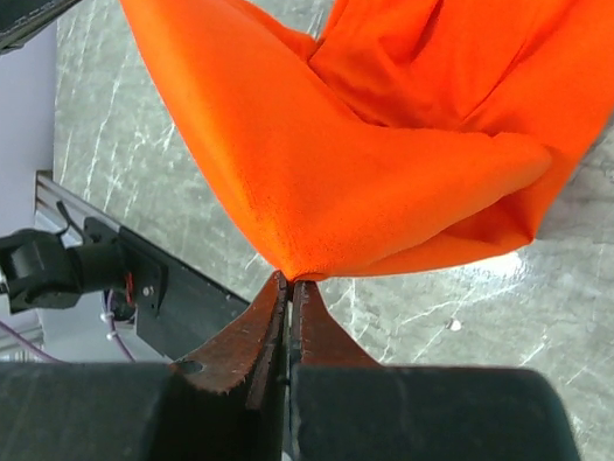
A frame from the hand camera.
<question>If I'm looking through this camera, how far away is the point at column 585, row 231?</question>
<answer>26.4 cm</answer>
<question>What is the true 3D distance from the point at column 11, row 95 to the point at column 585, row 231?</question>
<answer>78.5 cm</answer>
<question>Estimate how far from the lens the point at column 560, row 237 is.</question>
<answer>27.3 cm</answer>
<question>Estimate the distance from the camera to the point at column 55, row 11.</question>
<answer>23.0 cm</answer>
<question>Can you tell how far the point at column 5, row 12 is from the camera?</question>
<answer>22.3 cm</answer>
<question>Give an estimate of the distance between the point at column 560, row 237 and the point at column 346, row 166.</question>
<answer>17.9 cm</answer>
